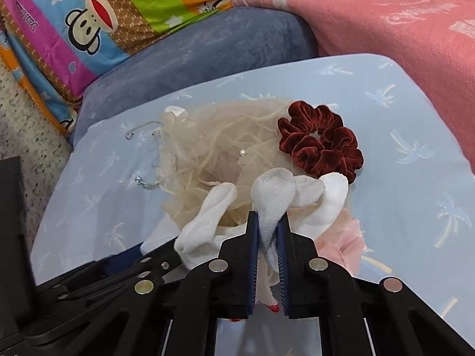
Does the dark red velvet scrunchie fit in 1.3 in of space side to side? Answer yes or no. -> No.
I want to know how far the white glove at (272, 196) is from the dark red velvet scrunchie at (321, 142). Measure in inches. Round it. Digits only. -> 4
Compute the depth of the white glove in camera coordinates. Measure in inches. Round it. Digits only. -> 5
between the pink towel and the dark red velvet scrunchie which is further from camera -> pink towel
